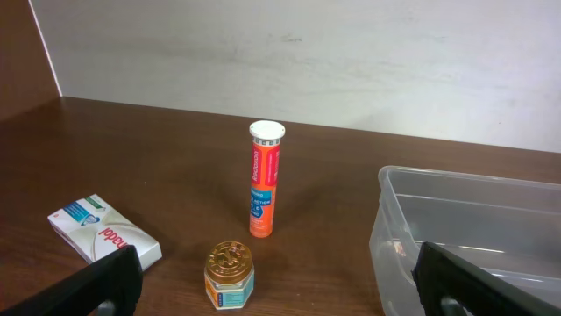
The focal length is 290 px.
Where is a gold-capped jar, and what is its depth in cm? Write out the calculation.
Location: (229, 269)
Edge pixels: (204, 275), (253, 275)
Span in the image = 253 - 204 = 49 px
Real span ≈ 4.1 cm
Depth = focal length * real span / span in the image = 290 * 4.1 / 49 = 24.3 cm
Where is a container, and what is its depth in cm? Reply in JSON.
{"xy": [489, 216], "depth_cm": 31.8}
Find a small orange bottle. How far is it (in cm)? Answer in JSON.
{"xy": [266, 130], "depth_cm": 27.7}
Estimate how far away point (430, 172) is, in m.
0.299
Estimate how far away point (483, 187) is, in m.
0.302
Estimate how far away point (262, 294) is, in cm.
27.2
